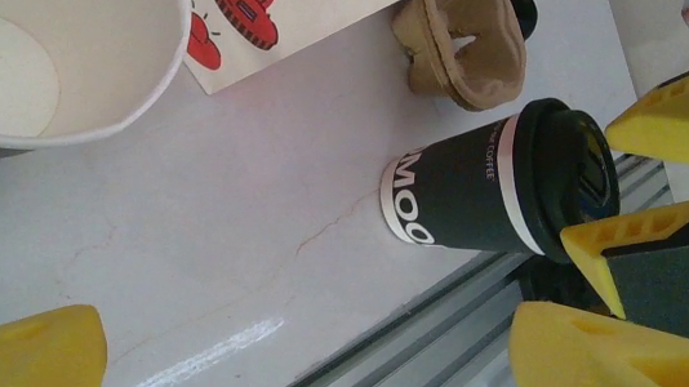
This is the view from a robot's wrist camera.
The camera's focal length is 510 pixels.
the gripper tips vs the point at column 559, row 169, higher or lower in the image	lower
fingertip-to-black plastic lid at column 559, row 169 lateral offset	right: 4.8 in
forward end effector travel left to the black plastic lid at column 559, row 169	5.7 in
